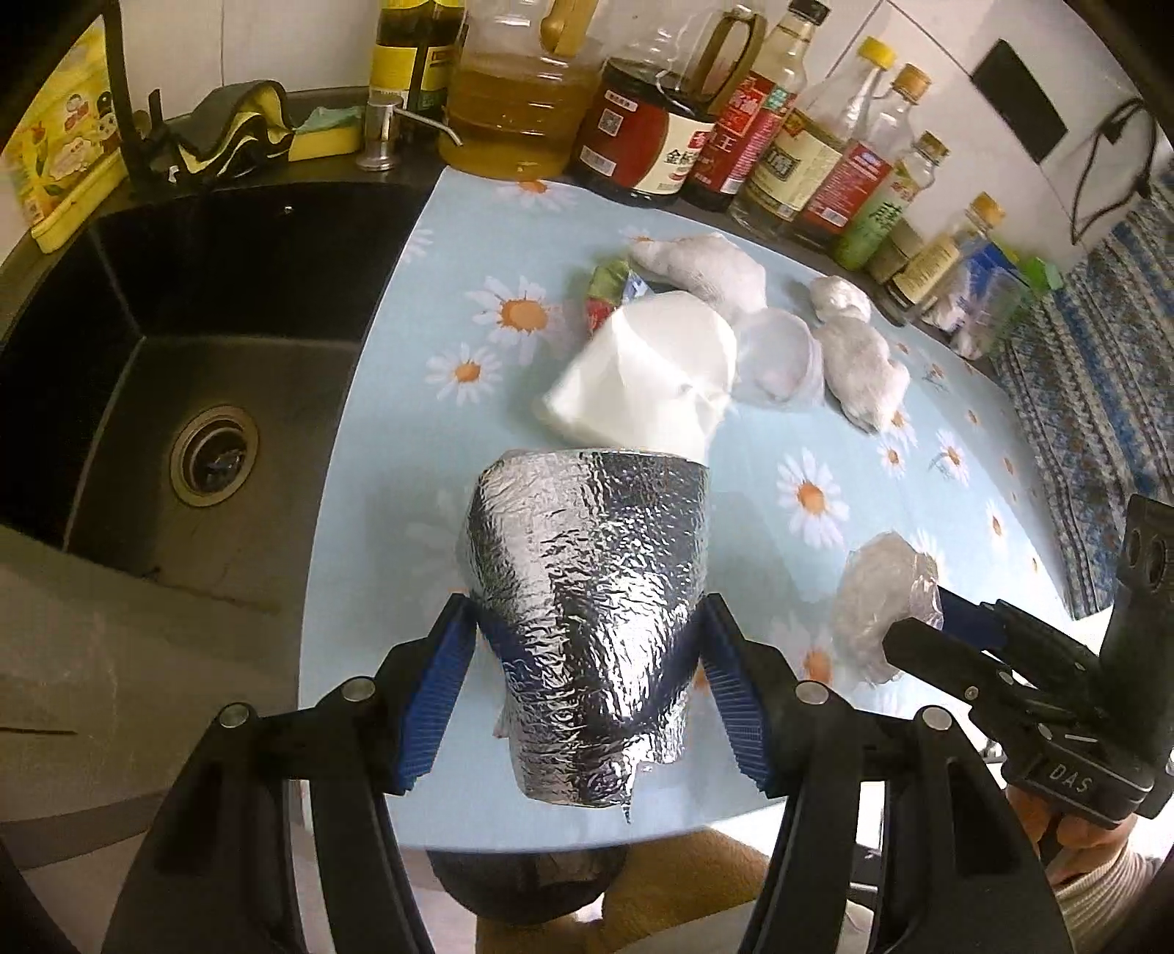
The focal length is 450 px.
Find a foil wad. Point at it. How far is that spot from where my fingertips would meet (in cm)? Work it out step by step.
Where the fingertips would meet: at (588, 608), depth ≈ 13.1 cm
Foil wad: at (588, 588), depth ≈ 9.3 cm
Ahead = object depth - fingertip depth = 9.3 - 13.1 = -3.8 cm
Right of the fingertips ≈ 0.0 cm
Down from the fingertips ≈ -1.4 cm
Total distance = √(ahead² + right² + down²) = √((-3.8)² + 0.0² + (-1.4)²) = 4.0 cm
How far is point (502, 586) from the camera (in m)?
0.096
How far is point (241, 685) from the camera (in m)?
0.127
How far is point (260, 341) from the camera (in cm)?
37.0
